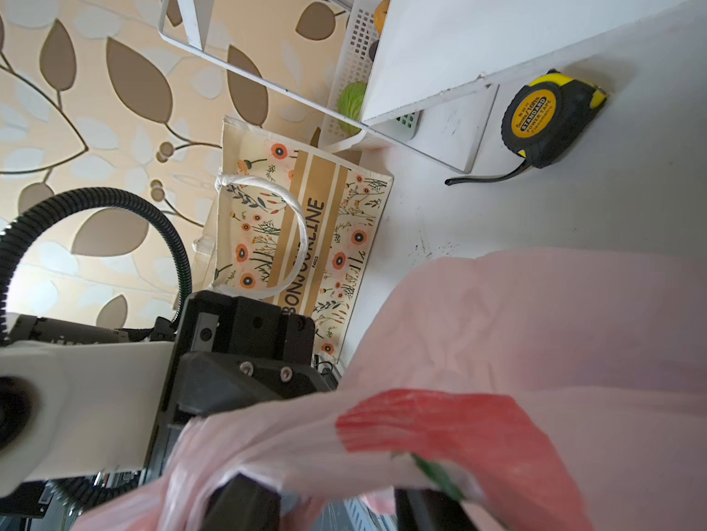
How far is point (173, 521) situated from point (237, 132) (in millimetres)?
499

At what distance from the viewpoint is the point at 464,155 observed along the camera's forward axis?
0.418m

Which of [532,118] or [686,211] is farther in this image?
[532,118]

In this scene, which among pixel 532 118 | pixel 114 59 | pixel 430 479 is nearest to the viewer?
pixel 430 479

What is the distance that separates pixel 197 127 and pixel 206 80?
0.306ft

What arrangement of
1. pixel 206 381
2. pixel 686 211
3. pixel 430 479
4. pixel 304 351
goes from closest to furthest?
pixel 430 479
pixel 206 381
pixel 304 351
pixel 686 211

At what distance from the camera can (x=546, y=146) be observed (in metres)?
0.289

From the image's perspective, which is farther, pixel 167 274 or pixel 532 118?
pixel 167 274

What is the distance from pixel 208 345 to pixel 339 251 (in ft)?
1.442

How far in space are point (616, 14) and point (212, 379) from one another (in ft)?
0.671

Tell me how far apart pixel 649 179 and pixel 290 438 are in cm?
30.2

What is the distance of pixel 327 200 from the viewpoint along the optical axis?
55.4 cm

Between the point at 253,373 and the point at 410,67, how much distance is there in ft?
0.825

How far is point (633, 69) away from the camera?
26.2 centimetres

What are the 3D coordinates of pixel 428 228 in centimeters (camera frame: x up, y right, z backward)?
(5.1, 10.9, -45.6)

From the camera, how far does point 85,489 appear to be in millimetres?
123

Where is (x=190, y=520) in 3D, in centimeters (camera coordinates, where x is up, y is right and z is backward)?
(-5.7, -3.9, -7.3)

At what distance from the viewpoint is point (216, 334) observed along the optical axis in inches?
6.10

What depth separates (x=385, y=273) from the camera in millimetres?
532

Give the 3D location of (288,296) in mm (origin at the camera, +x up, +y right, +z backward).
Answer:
(-54, -121, -564)

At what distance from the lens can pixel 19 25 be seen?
19.98 inches

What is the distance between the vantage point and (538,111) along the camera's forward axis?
293mm

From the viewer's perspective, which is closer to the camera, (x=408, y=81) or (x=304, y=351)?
(x=304, y=351)
